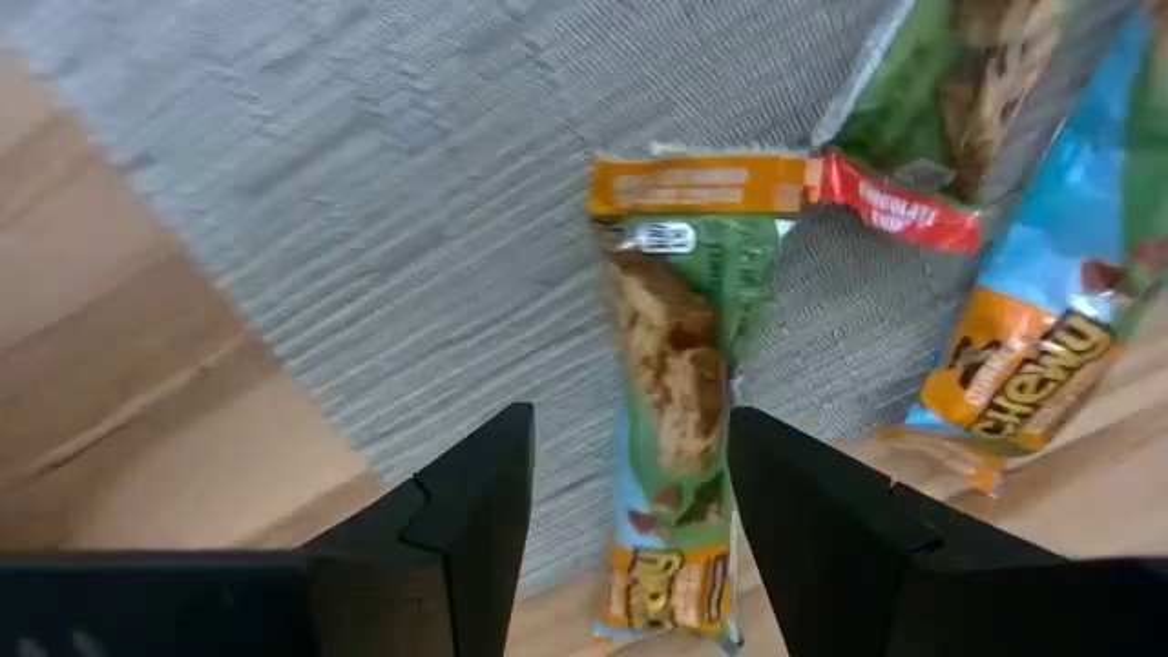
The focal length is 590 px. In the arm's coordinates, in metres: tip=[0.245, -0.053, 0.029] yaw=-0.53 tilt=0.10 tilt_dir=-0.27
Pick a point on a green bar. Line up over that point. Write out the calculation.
Green bar: at (679, 391)
Going straight down, the gripper lands at: (628, 396)
Error right in the picture ~ 0.010 m
Error up in the picture ~ 0.002 m
Picture right, in the arm's axes = (cos(yaw), sin(yaw)) = (cos(-0.53), sin(-0.53)) = (0.863, -0.506)
Picture up, in the arm's axes = (-sin(yaw), cos(yaw)) = (0.506, 0.863)
Move = error right * picture right + error up * picture up = 0.010 * (0.863, -0.506) + 0.002 * (0.506, 0.863) = (0.010, -0.003) m
Target = tip + move = (0.245, -0.053) + (0.010, -0.003) = (0.255, -0.056) m
Distance to move = sqrt(0.010**2 + (-0.003)**2) = 0.010 m
Already lined up (within 0.02 m)? 0.010 < 0.02, so yes
